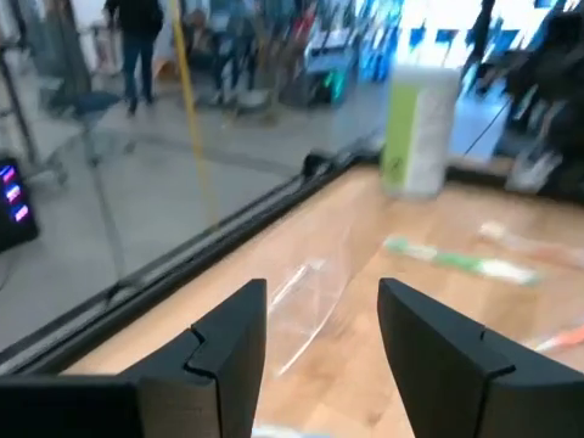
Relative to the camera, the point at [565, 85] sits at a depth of 45.7cm.
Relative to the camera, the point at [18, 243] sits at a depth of 210.9cm.
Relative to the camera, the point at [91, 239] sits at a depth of 216.3cm.
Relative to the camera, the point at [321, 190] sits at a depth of 69.5cm.
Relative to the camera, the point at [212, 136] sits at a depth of 393.8cm.
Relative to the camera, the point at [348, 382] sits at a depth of 33.3cm.
